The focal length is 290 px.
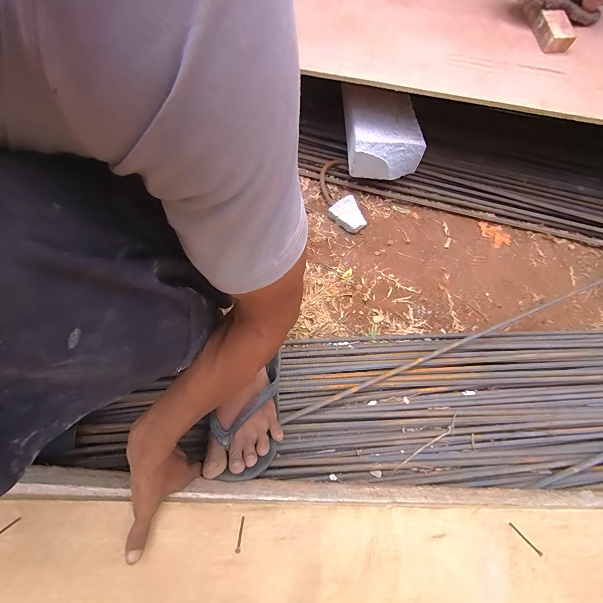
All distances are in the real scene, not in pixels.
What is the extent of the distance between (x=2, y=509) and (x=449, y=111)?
1.32m

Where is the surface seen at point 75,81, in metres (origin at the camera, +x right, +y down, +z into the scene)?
(-0.076, -0.073, 0.098)

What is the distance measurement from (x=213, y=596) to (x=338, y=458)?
233 mm

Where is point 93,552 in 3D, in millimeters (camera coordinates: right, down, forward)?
(-241, 291, 341)

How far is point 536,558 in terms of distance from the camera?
37.2 centimetres

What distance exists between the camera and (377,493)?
40.4cm

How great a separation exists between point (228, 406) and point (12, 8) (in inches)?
17.35

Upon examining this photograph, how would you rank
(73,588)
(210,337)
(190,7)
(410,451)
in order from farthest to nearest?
(410,451), (73,588), (210,337), (190,7)

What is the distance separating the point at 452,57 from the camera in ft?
2.47

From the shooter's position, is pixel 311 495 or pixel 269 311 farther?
pixel 311 495

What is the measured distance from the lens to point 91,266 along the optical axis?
0.15 meters

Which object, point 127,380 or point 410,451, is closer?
point 127,380

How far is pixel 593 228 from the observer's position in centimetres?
83.8

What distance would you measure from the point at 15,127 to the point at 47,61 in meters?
0.06

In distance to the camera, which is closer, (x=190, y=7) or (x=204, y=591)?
(x=190, y=7)

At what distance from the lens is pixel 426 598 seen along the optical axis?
360mm

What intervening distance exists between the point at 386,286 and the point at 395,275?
50mm

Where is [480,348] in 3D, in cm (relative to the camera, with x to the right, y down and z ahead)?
(36.7, 9.7, 60.3)

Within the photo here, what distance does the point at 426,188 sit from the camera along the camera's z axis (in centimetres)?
90.2

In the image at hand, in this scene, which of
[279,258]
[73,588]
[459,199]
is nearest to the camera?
[279,258]

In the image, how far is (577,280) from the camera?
77.8 centimetres

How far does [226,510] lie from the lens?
0.36 m

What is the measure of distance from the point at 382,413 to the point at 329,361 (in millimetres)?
132
